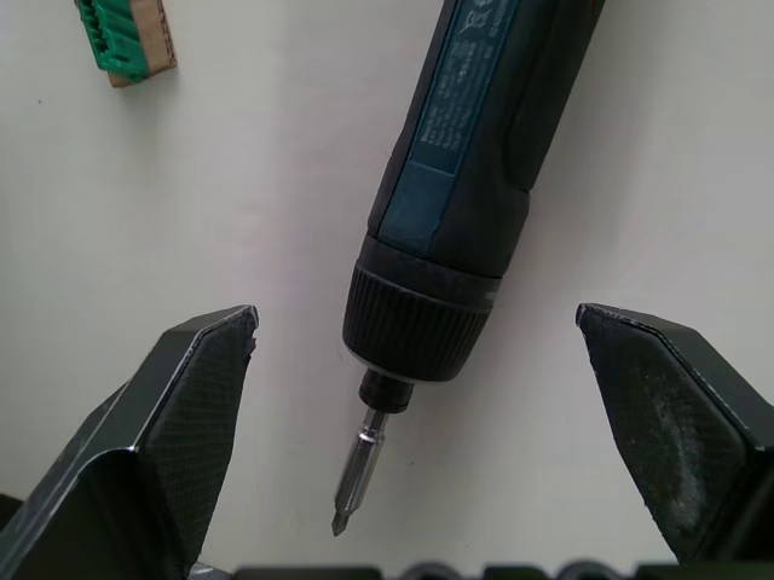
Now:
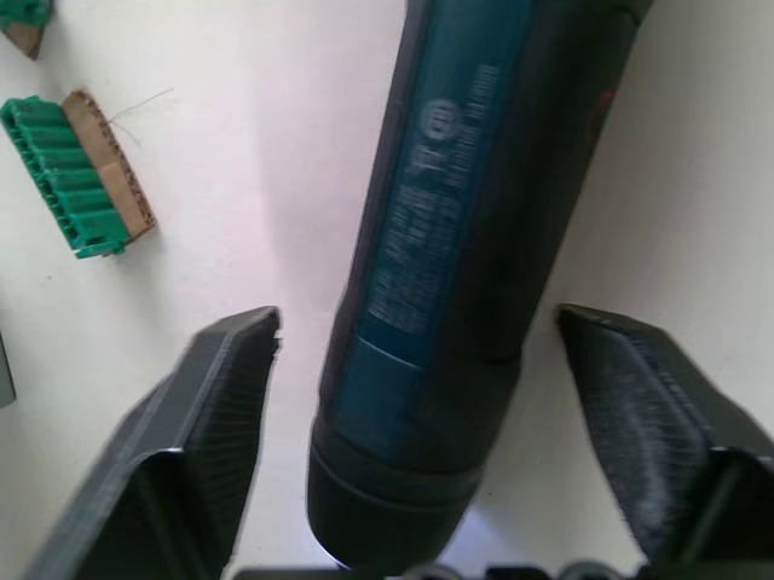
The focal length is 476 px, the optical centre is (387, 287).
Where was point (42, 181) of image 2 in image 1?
[93, 14]
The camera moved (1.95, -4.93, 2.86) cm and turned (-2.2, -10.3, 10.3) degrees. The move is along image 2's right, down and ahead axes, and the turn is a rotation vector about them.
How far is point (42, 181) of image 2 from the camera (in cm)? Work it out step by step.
Same point in image 1: (93, 14)
Lens distortion: small
Without the rotation = (93, 14) rotated by (2.2, 10.3, -10.3) degrees = (155, 63)
Shift in y = 63 − 181 = -118 px
Pixels from centre = 63 − 287 = -224 px
Depth = (focal length × move down − pixels from centre × move ahead) / shift = (476 × (-4.93) − (-224) × 2.86) / (-118) = (-2346.68 − (-640.64)) / (-118) = -1706.04 / (-118) = 14.5 cm
